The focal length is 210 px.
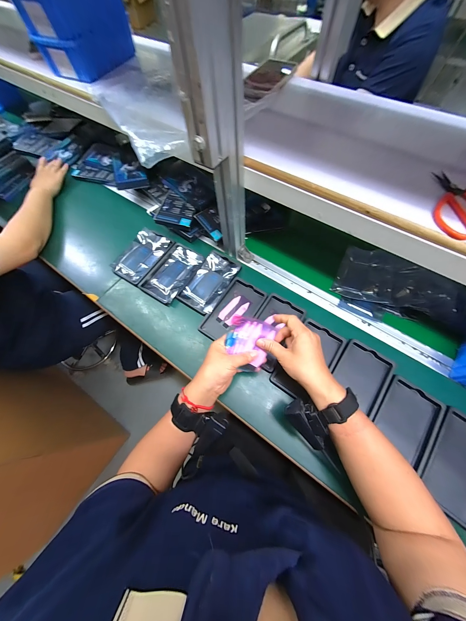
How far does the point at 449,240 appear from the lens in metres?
0.274

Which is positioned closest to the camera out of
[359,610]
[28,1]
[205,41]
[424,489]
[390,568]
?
[359,610]

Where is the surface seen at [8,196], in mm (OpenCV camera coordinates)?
(-709, -360, 664)

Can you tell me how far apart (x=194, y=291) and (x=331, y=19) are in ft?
1.860

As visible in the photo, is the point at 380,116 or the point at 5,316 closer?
the point at 380,116

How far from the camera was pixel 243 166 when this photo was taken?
365 millimetres

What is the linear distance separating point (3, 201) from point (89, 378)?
2.658ft

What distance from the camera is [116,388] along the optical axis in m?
1.081

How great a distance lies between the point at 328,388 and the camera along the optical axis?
0.301 m

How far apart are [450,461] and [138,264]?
734 millimetres

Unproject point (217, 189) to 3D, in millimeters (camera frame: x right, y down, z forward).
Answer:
(-28, -226, 392)

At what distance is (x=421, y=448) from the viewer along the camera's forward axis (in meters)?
0.363

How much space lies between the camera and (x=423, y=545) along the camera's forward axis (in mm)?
229

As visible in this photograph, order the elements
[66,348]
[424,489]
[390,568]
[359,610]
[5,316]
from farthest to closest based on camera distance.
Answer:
[66,348] > [5,316] > [424,489] > [390,568] > [359,610]

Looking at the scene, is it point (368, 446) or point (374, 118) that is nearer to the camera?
point (368, 446)

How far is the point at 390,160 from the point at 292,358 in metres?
0.369

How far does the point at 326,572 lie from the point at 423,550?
0.124 metres

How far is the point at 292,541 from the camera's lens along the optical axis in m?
0.213

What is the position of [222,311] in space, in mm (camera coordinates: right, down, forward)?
(-25, 1, 487)

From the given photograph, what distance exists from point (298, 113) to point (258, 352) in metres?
0.537

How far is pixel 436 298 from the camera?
0.463 m

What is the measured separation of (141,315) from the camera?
0.501 m

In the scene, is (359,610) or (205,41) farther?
(205,41)
